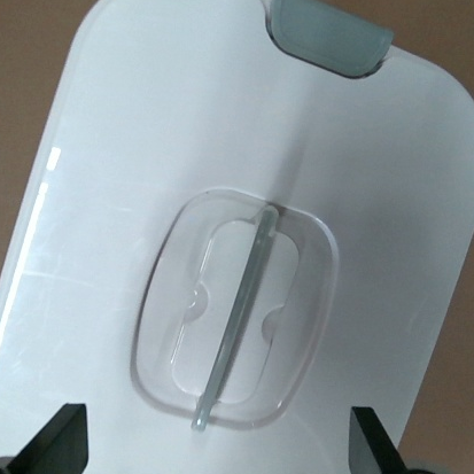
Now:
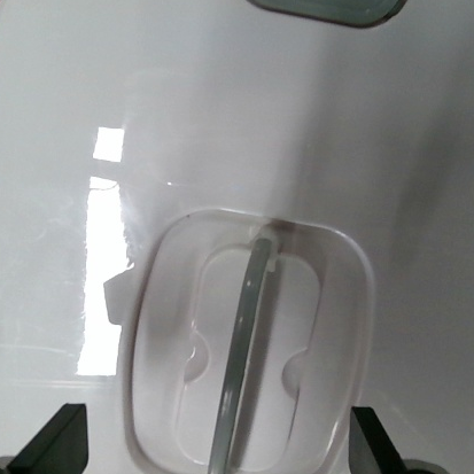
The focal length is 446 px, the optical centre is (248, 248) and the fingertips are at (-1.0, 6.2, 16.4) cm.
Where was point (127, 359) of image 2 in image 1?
[140, 301]
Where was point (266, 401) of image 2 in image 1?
[247, 344]
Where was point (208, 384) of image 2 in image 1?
[205, 326]
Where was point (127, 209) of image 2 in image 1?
[163, 181]
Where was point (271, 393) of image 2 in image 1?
[252, 338]
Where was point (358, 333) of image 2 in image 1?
[322, 298]
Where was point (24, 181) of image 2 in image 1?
[86, 148]
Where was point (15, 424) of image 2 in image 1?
[38, 343]
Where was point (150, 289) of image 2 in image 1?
[169, 246]
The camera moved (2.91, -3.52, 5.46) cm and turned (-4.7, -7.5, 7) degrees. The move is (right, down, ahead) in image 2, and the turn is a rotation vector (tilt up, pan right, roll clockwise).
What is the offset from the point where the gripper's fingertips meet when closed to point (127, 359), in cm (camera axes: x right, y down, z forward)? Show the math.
Same point in image 1: (140, 301)
Lens distortion: small
Without the rotation = (140, 301) rotated by (4.7, 7.5, -7) degrees = (205, 272)
Shift in y = 272 - 359 = -87 px
Pixels from centre = 272 - 248 = 24 px
Depth = (focal length · move down - pixels from centre · move ahead) / shift = (446 · (-3.52) - 24 · 5.46) / (-87) = (-1569.92 - 131.04) / (-87) = -1700.96 / (-87) = 19.6 cm
Right of the camera = (x - centre x) · depth / focal length = (127 - 248) · 19.6 / 446 = -5.3 cm
Down from the camera = (y - centre y) · depth / focal length = (359 - 248) · 19.6 / 446 = 4.9 cm
From the fingertips = (right, down, depth) - fingertips = (-5.3, 4.9, 19.6) - (-1.0, 6.2, 16.4) = (-4.3, -1.3, 3.2) cm
Is that point where the fingertips would close? no
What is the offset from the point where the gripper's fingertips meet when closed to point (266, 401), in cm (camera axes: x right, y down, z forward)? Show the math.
Same point in image 1: (247, 344)
Lens distortion: small
Without the rotation = (247, 344) rotated by (4.7, 7.5, -7) degrees = (315, 303)
Shift in y = 303 - 401 = -98 px
Pixels from centre = 303 - 248 = 55 px
Depth = (focal length · move down - pixels from centre · move ahead) / shift = (446 · (-3.52) - 55 · 5.46) / (-98) = (-1569.92 - 300.3) / (-98) = -1870.22 / (-98) = 19.1 cm
Right of the camera = (x - centre x) · depth / focal length = (266 - 248) · 19.1 / 446 = 0.8 cm
Down from the camera = (y - centre y) · depth / focal length = (401 - 248) · 19.1 / 446 = 6.6 cm
From the fingertips = (right, down, depth) - fingertips = (0.8, 6.6, 19.1) - (-1.0, 6.2, 16.4) = (1.8, 0.4, 2.7) cm
Is that point where the fingertips would close? no
